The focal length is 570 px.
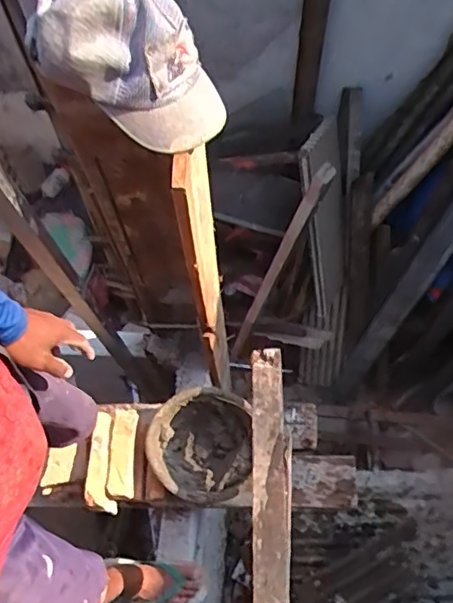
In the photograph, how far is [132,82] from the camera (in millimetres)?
717

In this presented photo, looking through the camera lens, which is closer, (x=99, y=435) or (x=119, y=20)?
(x=119, y=20)

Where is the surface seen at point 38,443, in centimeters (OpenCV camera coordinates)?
(-19.2, 14.5, 57.3)

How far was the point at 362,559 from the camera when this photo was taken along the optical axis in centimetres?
234.6

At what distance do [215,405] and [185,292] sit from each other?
32.0 centimetres

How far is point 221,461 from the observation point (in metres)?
1.259

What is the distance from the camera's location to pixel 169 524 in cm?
131.3

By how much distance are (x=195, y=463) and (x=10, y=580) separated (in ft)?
2.118

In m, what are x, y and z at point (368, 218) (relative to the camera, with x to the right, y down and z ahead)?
(0.655, -0.382, 2.630)

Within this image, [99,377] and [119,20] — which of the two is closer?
[119,20]

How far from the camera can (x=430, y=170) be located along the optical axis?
2.381m

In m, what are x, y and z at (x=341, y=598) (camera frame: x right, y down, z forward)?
(0.483, 1.251, 2.287)

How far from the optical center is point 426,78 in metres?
2.367

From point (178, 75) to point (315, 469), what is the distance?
3.030ft

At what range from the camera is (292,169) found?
2205 mm

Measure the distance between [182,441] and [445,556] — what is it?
5.340 ft

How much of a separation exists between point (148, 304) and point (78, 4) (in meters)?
0.849

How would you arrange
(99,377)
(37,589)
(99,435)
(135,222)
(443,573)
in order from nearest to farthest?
1. (37,589)
2. (135,222)
3. (99,435)
4. (99,377)
5. (443,573)

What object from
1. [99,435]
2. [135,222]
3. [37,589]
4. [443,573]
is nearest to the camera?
[37,589]

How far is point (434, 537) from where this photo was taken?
2344mm

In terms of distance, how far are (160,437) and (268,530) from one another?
358 mm

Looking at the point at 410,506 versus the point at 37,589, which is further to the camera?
the point at 410,506

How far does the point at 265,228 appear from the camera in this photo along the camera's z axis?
246.1 cm
